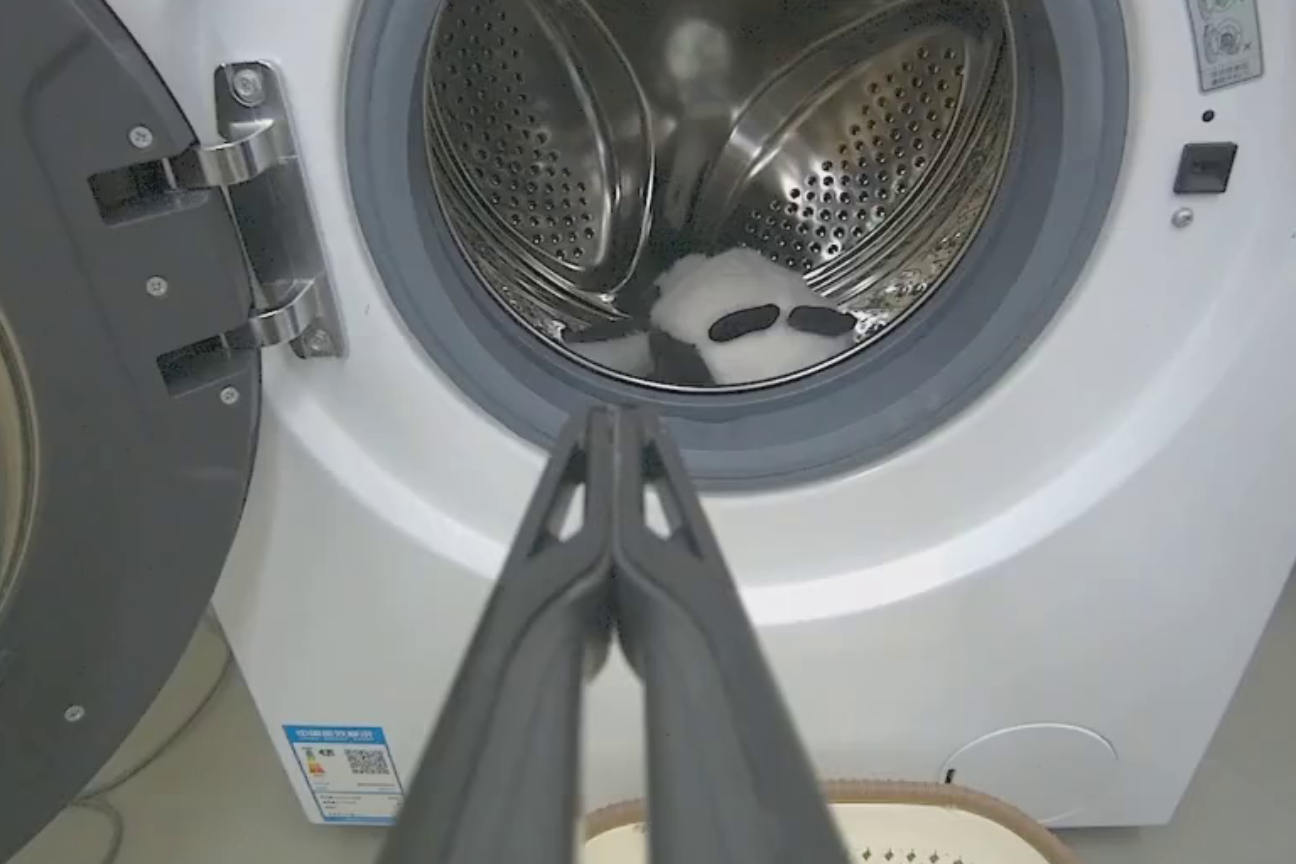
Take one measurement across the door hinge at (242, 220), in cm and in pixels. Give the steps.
Actual size ≈ 10.8 cm
Edges: (214, 102), (273, 344)
Apparent size = √((273 − 214)² + (344 − 102)²) = 249 px
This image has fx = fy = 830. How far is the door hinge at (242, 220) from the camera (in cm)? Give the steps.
Distance = focal length × actual size ÷ apparent size = 830 × 10.8 ÷ 249 = 36.0 cm
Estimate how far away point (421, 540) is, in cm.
45.1
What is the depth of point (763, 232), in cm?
78.3
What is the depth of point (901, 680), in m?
0.482
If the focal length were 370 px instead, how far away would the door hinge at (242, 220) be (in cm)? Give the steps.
Distance = focal length × actual size ÷ apparent size = 370 × 10.8 ÷ 249 = 16.0 cm
